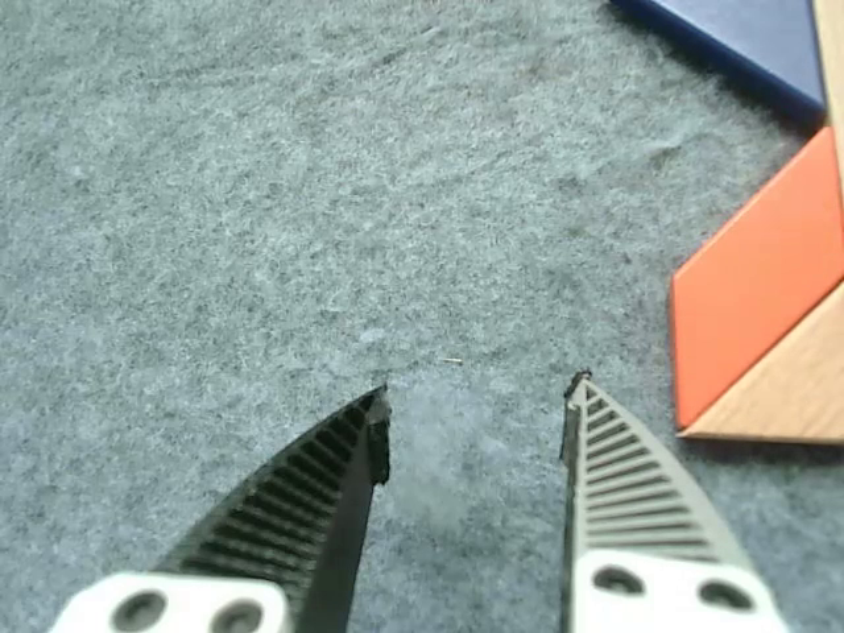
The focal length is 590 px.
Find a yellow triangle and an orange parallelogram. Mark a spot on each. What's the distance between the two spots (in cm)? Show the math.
Yellow triangle: pixel (789, 396), depth ≈ 12.4 cm
Orange parallelogram: pixel (772, 263), depth ≈ 12.8 cm
Difference across the image ≈ 2.8 cm
Depth difference = 12.8 − 12.4 = 0.4 cm
Straight-line distance = √(difference across the image² + depth difference²) = √(2.8² + 0.4²) = 2.8 cm
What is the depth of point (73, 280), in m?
0.192
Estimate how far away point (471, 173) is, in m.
0.163
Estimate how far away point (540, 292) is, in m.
0.151
